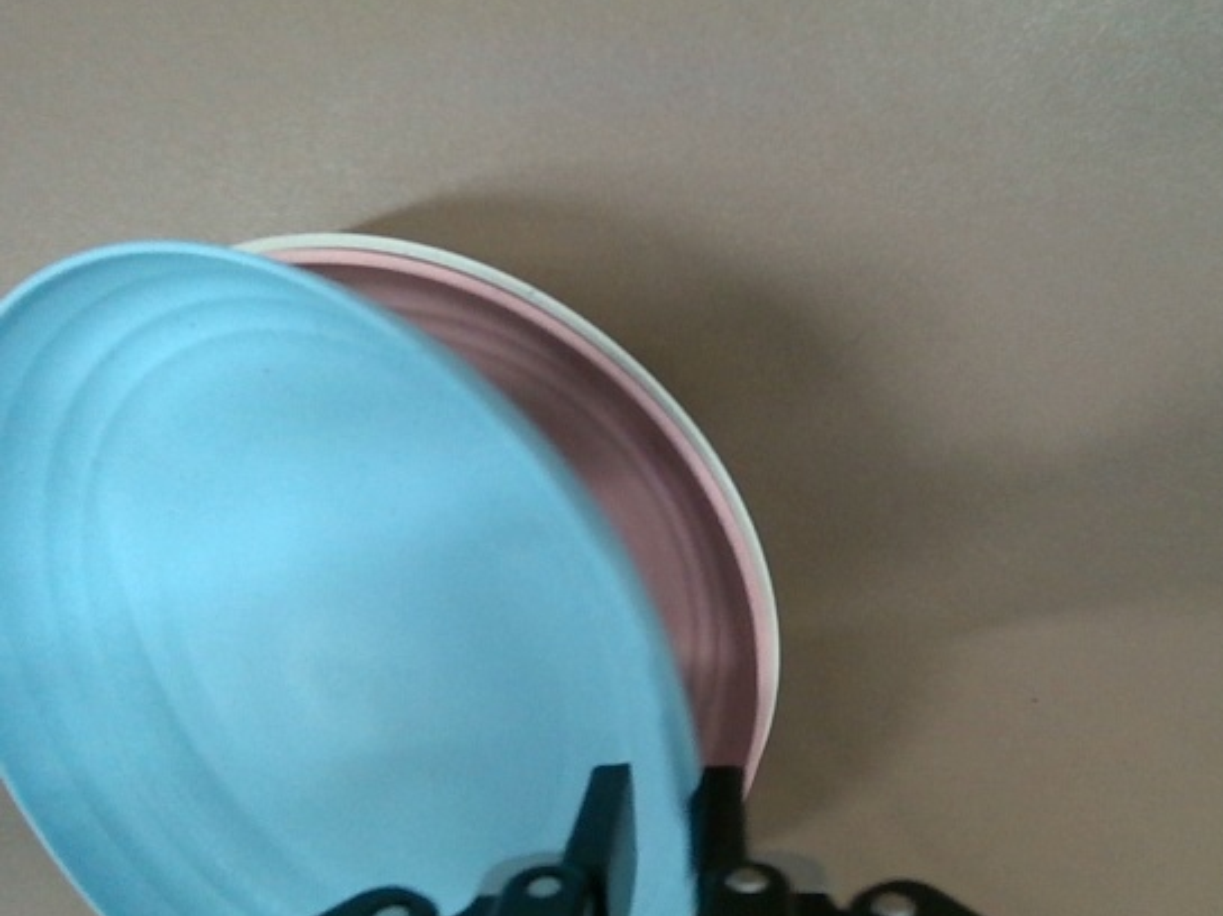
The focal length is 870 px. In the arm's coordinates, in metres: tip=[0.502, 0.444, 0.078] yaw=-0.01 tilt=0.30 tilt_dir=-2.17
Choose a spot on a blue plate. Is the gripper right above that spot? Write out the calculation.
Blue plate: at (330, 636)
Spot straight below the gripper: (668, 803)
Offset right in the image ~ -0.075 m
Offset up in the image ~ 0.022 m
Image right, in the arm's axes = (cos(yaw), sin(yaw)) = (cos(-0.01), sin(-0.01)) = (1.000, -0.010)
Image up, in the arm's axes = (-sin(yaw), cos(yaw)) = (0.010, 1.000)
Move = offset right * image right + offset up * image up = -0.075 * (1.000, -0.010) + 0.022 * (0.010, 1.000) = (-0.075, 0.023) m
New position = tip + move = (0.502, 0.444) + (-0.075, 0.023) = (0.427, 0.467) m
Length of the move = sqrt((-0.075)**2 + 0.023**2) = 0.078 m
Lined up (within 0.02 m)? 0.078 >= 0.02, so no
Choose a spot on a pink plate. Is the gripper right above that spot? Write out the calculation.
Pink plate: at (631, 443)
Spot straight below the gripper: (668, 803)
Offset right in the image ~ -0.018 m
Offset up in the image ~ 0.057 m
Image right, in the arm's axes = (cos(yaw), sin(yaw)) = (cos(-0.01), sin(-0.01)) = (1.000, -0.010)
Image up, in the arm's axes = (-sin(yaw), cos(yaw)) = (0.010, 1.000)
Move = offset right * image right + offset up * image up = -0.018 * (1.000, -0.010) + 0.057 * (0.010, 1.000) = (-0.017, 0.057) m
New position = tip + move = (0.502, 0.444) + (-0.017, 0.057) = (0.485, 0.501) m
Length of the move = sqrt((-0.017)**2 + 0.057**2) = 0.059 m
Lined up (within 0.02 m)? 0.059 >= 0.02, so no
